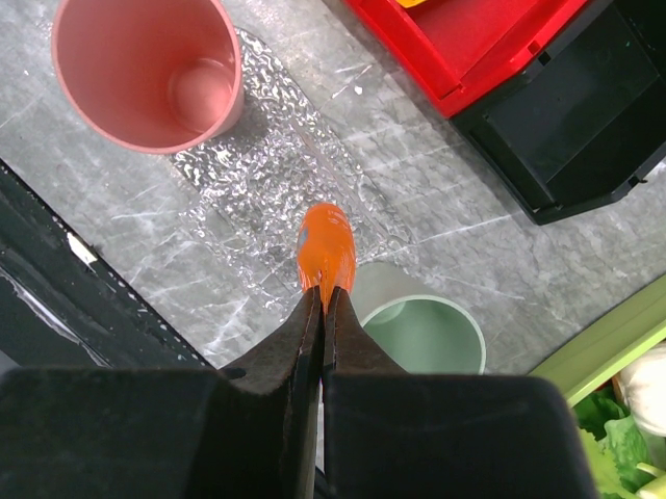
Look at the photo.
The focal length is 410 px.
**In terms of distance to the camera, which is greater: the spot at (373, 232) or the glossy orange wedge toothpaste @ (325, 250)?**
the spot at (373, 232)

**In terms of distance to the camera, which is greater: the spot at (322, 329) or the spot at (391, 93)?**
the spot at (391, 93)

**In terms of distance to the camera, which is greater: the spot at (132, 149) or the spot at (32, 347)?**
the spot at (32, 347)

**Measure the spot at (269, 140) to the glossy orange wedge toothpaste @ (325, 250), straight line. A rough figure will do.**
195mm

